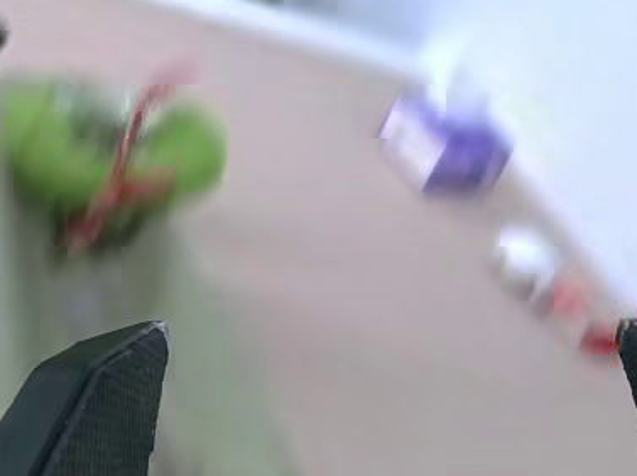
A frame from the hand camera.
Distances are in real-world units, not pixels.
Distance (pixel (x=445, y=184), pixel (x=144, y=157)): 19.9 inches
distance camera to pixel (x=479, y=147): 28.9 inches
pixel (x=424, y=151) depth: 29.0 inches
pixel (x=144, y=157) depth value: 11.1 inches
measured depth of pixel (x=49, y=228): 10.8 inches
camera range to pixel (x=445, y=184): 29.1 inches
pixel (x=100, y=407)–pixel (x=424, y=151) distance: 27.0 inches
